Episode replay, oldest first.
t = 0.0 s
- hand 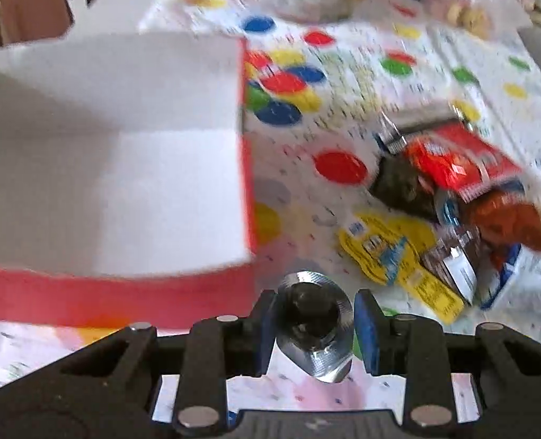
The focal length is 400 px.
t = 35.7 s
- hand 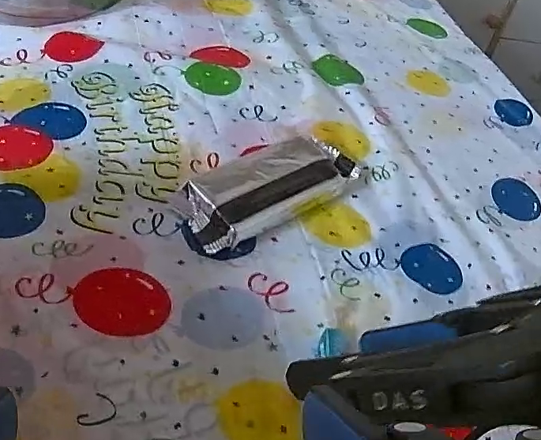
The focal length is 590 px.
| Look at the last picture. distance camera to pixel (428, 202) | 41.1 cm |
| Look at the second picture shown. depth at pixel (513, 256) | 40.2 cm |
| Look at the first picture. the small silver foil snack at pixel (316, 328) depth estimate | 15.2 cm |
